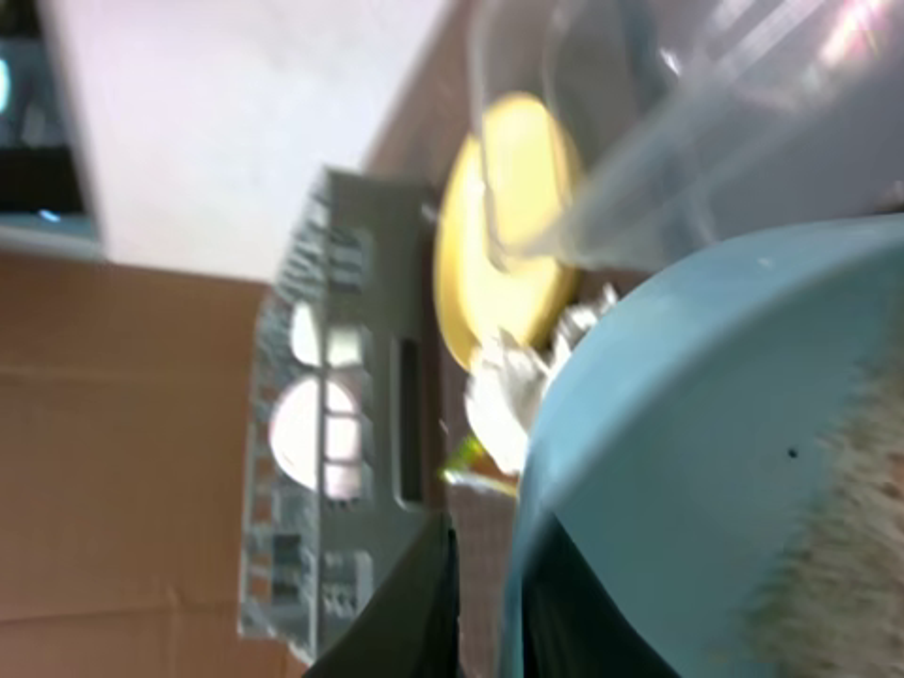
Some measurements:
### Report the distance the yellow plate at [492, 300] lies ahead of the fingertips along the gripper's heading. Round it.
~34 cm

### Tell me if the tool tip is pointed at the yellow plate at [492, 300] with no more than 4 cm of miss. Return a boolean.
False

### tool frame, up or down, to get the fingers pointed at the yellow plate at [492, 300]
Down

